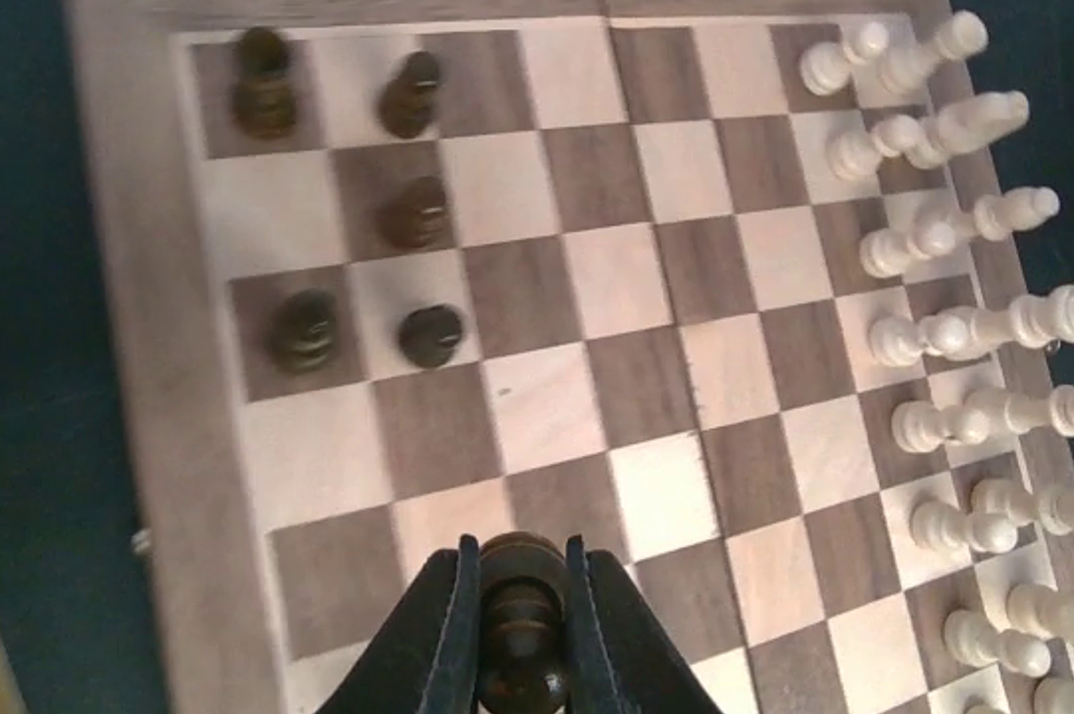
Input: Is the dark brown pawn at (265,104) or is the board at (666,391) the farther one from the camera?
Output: That's the board.
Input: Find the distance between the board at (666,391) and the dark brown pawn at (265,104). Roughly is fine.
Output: Straight line: 13 cm.
